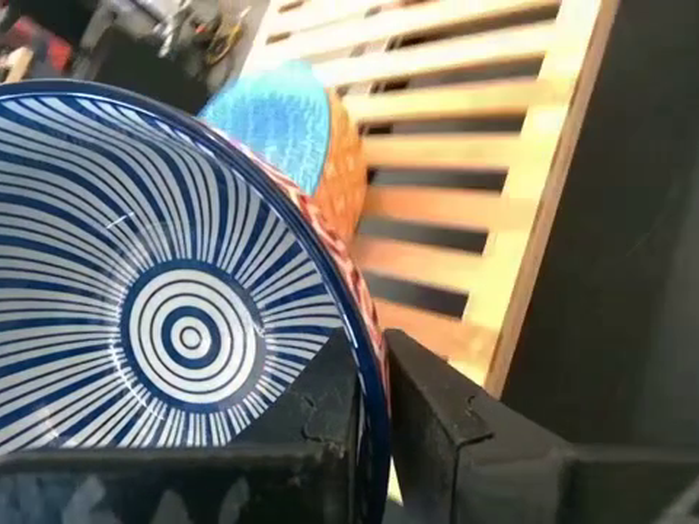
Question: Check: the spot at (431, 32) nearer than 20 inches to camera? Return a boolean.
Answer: true

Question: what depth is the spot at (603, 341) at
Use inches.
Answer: 12.2 inches

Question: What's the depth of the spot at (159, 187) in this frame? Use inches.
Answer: 5.0 inches

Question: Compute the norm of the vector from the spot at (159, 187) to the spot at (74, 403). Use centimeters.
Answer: 7.7 centimeters

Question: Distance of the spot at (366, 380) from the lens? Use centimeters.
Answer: 8.3 centimeters

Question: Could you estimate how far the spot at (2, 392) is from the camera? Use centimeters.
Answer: 13.9 centimeters

